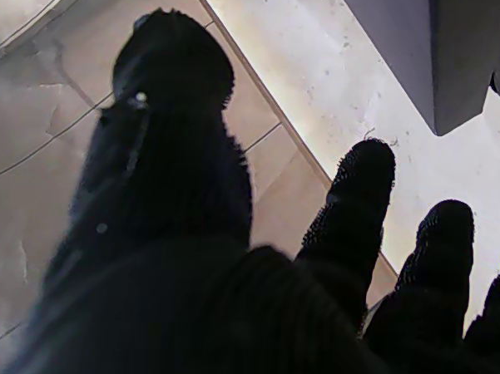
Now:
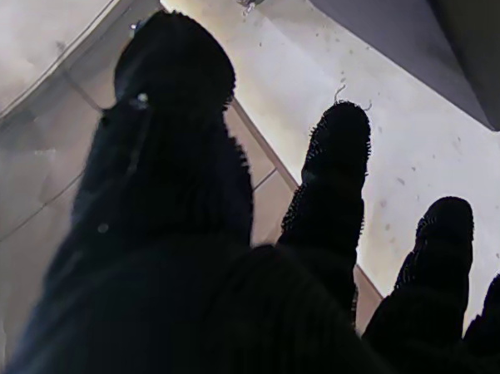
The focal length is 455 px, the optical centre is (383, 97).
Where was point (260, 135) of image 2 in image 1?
[266, 89]
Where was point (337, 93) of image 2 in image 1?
[340, 57]
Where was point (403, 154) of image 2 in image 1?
[399, 119]
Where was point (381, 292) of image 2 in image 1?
hidden
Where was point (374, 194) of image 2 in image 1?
hidden
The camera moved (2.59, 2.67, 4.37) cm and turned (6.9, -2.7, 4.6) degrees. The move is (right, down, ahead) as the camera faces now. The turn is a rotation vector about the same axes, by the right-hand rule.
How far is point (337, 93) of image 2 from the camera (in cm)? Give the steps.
Match in image 1: (340, 57)
Lens distortion: small
Without the rotation = (340, 57) rotated by (-6.9, 2.7, -4.6) degrees = (361, 115)
Disparity in x = 361 - 337 = 24 px
Pixels from centre = 361 - 383 = -22 px
Depth = (focal length * move right - pixels from centre * move ahead) / disparity = (455 * 2.59 - (-22) * 4.37) / 24 = (1178.45 - (-96.14)) / 24 = 1274.59 / 24 = 53.1 cm
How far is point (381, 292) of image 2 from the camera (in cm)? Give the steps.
Match in image 1: hidden, so can't triangulate
Depth by eye ~ 40.2 cm
